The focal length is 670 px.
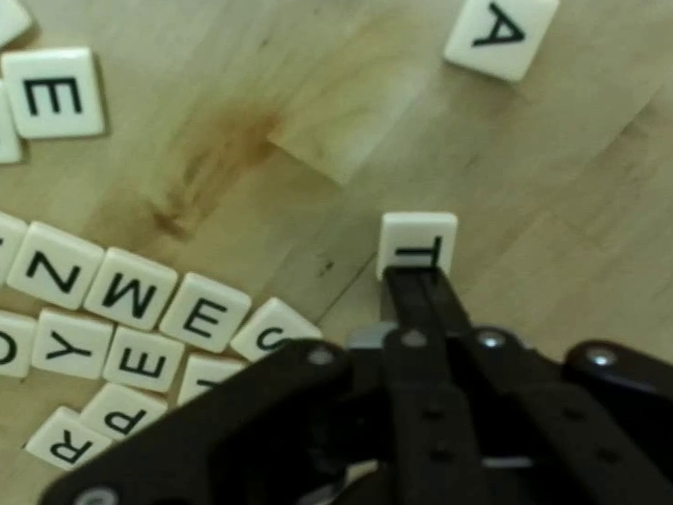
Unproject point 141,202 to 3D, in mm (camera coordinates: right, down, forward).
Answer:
(-47, -12, 158)

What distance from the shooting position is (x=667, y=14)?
152mm

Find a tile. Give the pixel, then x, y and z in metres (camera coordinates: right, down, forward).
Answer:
(503, 27), at (0.036, -0.049, 0.146)

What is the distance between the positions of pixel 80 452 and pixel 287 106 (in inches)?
4.69

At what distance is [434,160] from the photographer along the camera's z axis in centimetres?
16.3

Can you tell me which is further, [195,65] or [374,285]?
[374,285]

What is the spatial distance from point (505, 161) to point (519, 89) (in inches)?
0.70

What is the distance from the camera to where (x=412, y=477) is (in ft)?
0.275

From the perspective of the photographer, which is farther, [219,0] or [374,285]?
[374,285]

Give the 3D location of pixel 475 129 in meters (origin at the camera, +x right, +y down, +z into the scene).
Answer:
(0.032, -0.029, 0.160)

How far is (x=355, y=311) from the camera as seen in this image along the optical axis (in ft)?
0.601

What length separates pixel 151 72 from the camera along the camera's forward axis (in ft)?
0.467

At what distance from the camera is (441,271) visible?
16.3 centimetres

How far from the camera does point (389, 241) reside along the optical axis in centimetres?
17.1

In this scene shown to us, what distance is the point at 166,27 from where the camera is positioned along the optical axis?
0.138 metres

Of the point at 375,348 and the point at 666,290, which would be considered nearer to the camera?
the point at 375,348

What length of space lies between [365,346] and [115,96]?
0.077 m

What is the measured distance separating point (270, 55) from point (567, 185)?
0.266 ft
